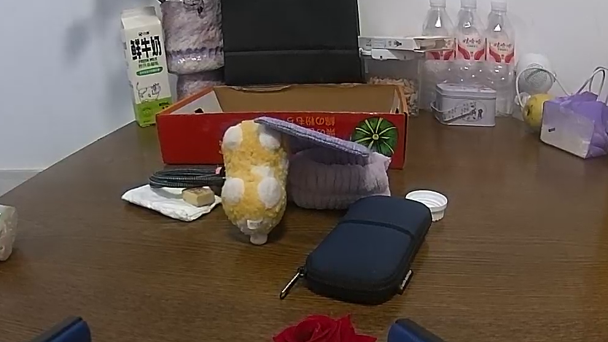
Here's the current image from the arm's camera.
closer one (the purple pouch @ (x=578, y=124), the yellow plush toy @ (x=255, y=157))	The yellow plush toy
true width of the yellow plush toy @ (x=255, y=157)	5.2 cm
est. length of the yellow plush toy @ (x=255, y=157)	10.7 cm
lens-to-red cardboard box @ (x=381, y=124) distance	52.7 cm
